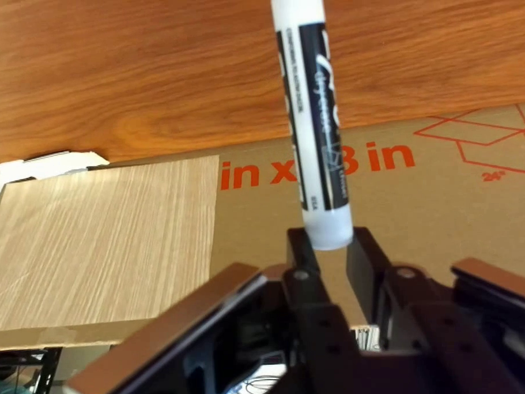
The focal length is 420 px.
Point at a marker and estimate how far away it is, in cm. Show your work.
Position in the image: (315, 117)
Edges: (289, 127), (338, 120)
Apparent span = sqrt((338 - 289)**2 + (127 - 120)**2) = 49 px
Real span ~ 1.7 cm
Depth = focal length * real span / apparent span = 420 * 1.7 / 49 = 14.6 cm
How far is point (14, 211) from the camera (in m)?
0.40
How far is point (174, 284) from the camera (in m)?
0.31
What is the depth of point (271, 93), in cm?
33.1
